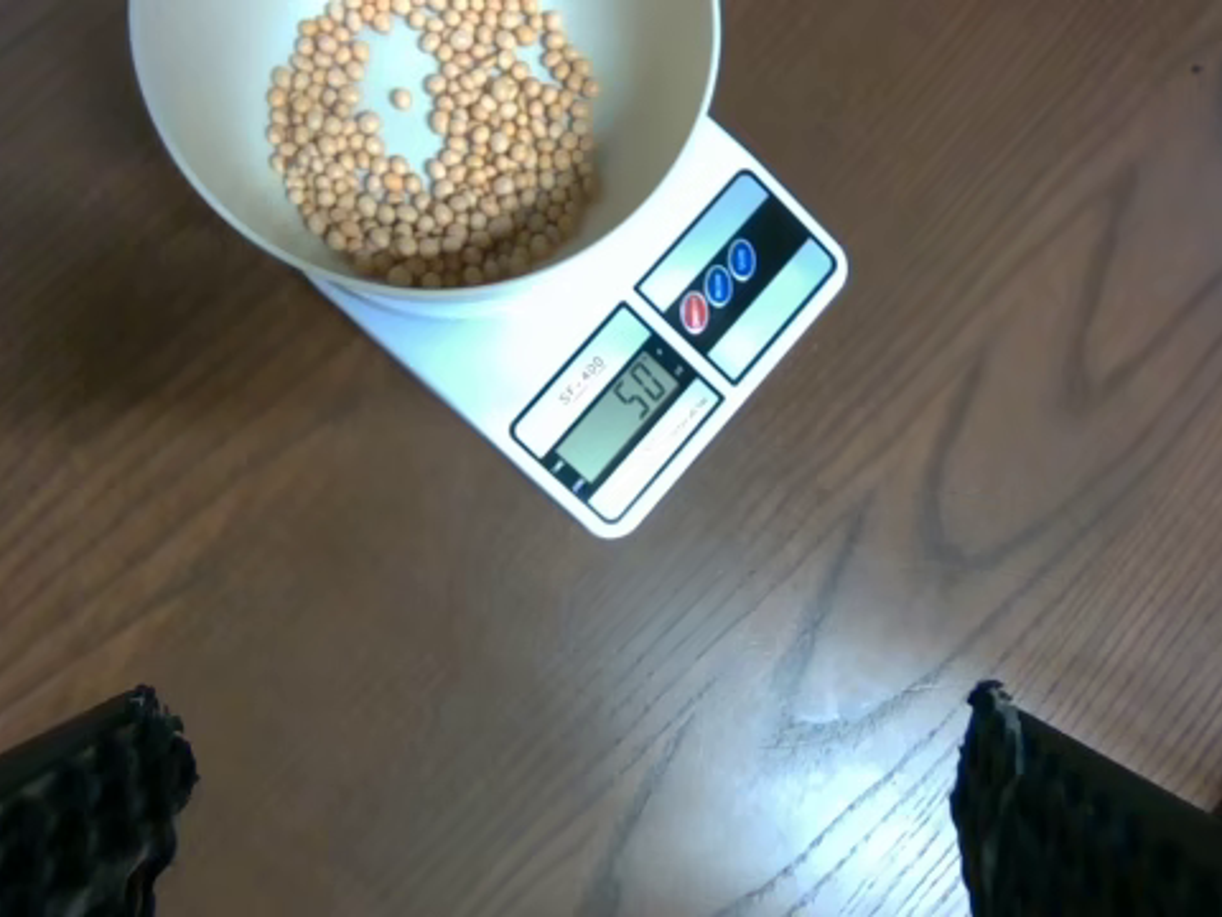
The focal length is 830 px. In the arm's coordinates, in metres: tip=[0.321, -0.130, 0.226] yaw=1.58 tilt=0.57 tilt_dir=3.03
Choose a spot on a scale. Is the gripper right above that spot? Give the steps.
Scale: at (604, 378)
Going straight down, the gripper lands at: (527, 610)
Offset right in the picture ~ 0.027 m
Offset up in the picture ~ 0.088 m
Picture right, in the arm's axes = (cos(yaw), sin(yaw)) = (cos(1.58), sin(1.58)) = (-0.009, 1.000)
Picture up, in the arm's axes = (-sin(yaw), cos(yaw)) = (-1.000, -0.009)
Move = offset right * picture right + offset up * picture up = 0.027 * (-0.009, 1.000) + 0.088 * (-1.000, -0.009) = (-0.088, 0.026) m
Target = tip + move = (0.321, -0.130) + (-0.088, 0.026) = (0.233, -0.104) m
Length of the move = sqrt((-0.088)**2 + 0.026**2) = 0.092 m
Lined up (within 0.02 m)? 0.092 >= 0.02, so no
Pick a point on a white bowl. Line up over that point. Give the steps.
White bowl: at (212, 47)
Going straight down, the gripper lands at: (527, 610)
Offset right in the picture ~ -0.102 m
Offset up in the picture ~ 0.176 m
Picture right, in the arm's axes = (cos(yaw), sin(yaw)) = (cos(1.58), sin(1.58)) = (-0.009, 1.000)
Picture up, in the arm's axes = (-sin(yaw), cos(yaw)) = (-1.000, -0.009)
Move = offset right * picture right + offset up * picture up = -0.102 * (-0.009, 1.000) + 0.176 * (-1.000, -0.009) = (-0.175, -0.104) m
Target = tip + move = (0.321, -0.130) + (-0.175, -0.104) = (0.146, -0.234) m
Length of the move = sqrt((-0.175)**2 + (-0.104)**2) = 0.204 m
Already lined up (within 0.02 m)? 0.204 >= 0.02, so no
